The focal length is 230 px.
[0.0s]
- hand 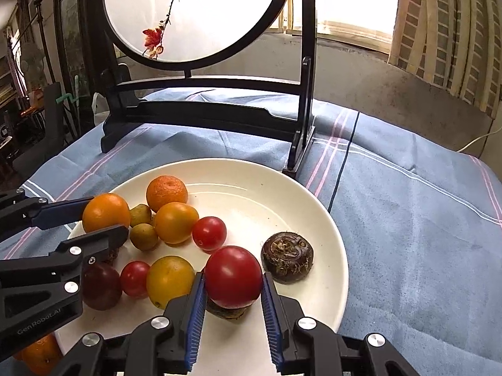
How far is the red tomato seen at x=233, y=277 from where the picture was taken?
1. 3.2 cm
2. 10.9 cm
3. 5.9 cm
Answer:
2
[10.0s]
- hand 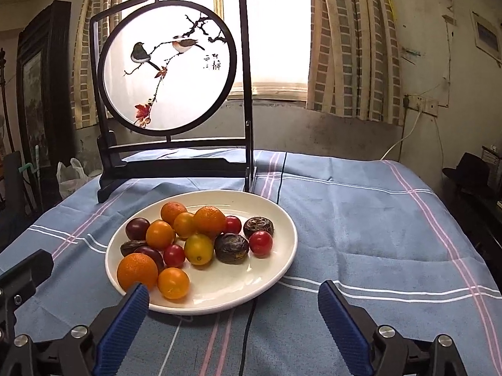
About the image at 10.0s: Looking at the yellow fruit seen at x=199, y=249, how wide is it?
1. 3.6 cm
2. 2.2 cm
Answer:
1
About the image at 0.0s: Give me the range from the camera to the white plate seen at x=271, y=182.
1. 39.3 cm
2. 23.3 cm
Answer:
2
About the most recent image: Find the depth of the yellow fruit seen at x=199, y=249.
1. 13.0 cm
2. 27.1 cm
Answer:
2
